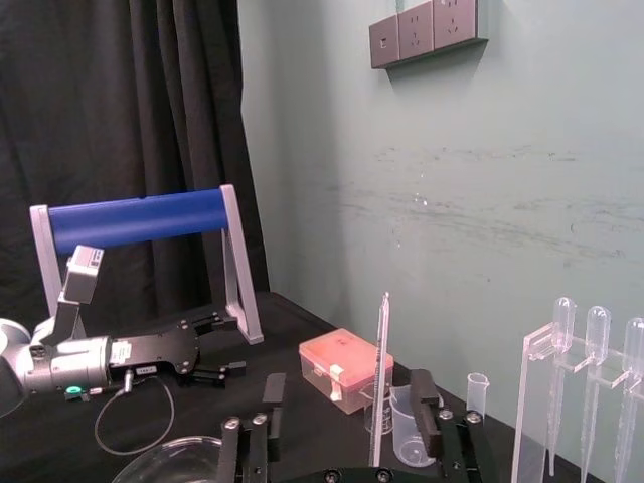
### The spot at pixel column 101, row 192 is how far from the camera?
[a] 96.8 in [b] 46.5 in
b

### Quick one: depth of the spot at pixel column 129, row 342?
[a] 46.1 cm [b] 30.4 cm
a

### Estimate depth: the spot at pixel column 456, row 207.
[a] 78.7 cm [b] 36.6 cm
a

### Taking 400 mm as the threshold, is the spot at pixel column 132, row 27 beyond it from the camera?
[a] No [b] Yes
b

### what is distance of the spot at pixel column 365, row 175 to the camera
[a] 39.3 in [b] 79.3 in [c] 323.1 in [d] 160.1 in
a

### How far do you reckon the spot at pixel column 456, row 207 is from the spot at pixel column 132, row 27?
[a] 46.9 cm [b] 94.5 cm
b

